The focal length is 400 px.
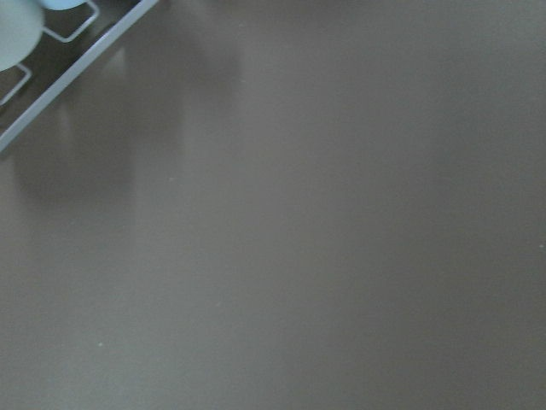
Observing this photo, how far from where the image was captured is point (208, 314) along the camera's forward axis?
36.4cm

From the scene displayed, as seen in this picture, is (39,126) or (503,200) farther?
(39,126)

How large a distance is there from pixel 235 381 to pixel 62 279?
0.189 meters

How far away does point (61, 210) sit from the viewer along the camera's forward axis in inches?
14.90

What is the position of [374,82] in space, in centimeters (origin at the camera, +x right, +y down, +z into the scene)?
(9.0, -11.1, 35.5)

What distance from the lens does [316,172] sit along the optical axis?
357 mm

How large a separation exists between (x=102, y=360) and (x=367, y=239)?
270 mm

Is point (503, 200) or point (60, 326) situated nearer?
point (503, 200)

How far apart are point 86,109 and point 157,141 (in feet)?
0.252

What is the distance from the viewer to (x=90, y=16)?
14.80 inches

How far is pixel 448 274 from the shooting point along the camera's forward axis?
34.5 cm

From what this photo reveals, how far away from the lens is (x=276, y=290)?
14.11 inches

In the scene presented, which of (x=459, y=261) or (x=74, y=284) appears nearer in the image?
(x=459, y=261)

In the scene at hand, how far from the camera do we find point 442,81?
0.349 metres

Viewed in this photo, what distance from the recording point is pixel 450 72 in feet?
1.143

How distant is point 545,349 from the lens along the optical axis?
336mm

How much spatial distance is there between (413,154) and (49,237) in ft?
1.137

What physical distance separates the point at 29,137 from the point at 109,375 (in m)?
0.239

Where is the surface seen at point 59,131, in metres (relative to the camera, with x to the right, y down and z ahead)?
(-0.206, -0.072, 0.380)

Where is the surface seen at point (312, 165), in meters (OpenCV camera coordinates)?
(0.035, -0.038, 0.358)

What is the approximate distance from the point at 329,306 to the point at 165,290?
0.151m
